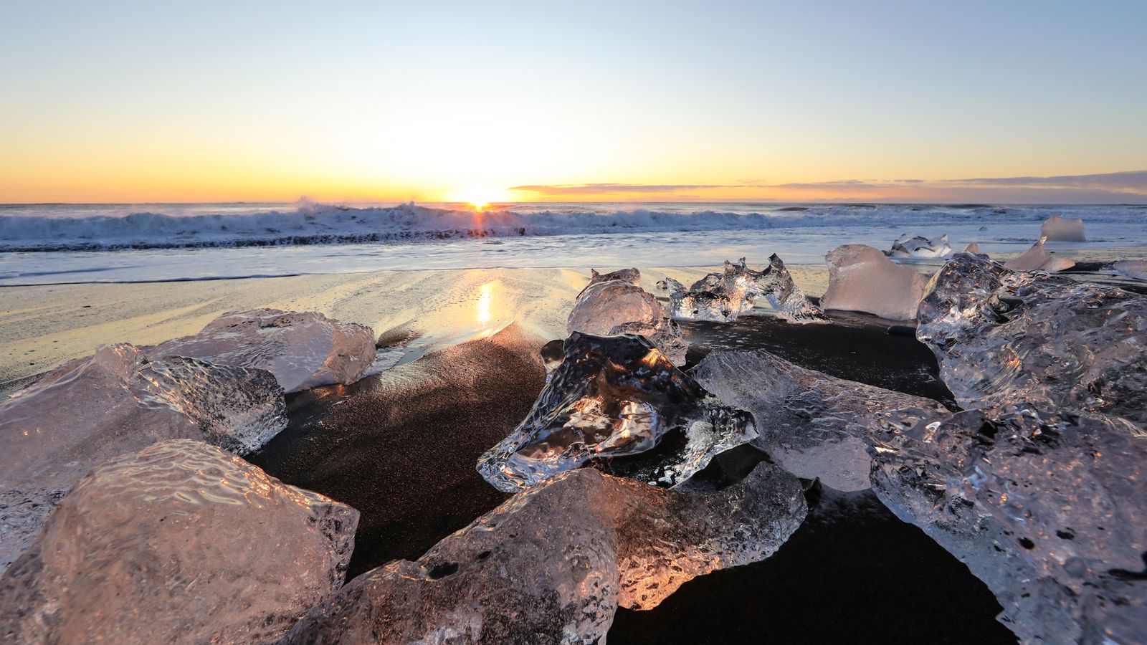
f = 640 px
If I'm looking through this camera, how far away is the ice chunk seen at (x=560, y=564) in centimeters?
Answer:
Maybe 69.2 centimetres.
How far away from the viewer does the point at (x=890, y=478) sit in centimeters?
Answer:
Estimated at 87.6 centimetres.
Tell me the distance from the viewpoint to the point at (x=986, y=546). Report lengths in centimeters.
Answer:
It's about 74.8 centimetres away.
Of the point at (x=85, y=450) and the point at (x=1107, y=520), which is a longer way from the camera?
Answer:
The point at (x=85, y=450) is further away.
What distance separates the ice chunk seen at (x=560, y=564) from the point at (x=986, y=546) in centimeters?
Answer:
The distance is about 50.3 centimetres.
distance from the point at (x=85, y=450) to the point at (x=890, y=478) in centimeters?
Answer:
Close to 117.3 centimetres.
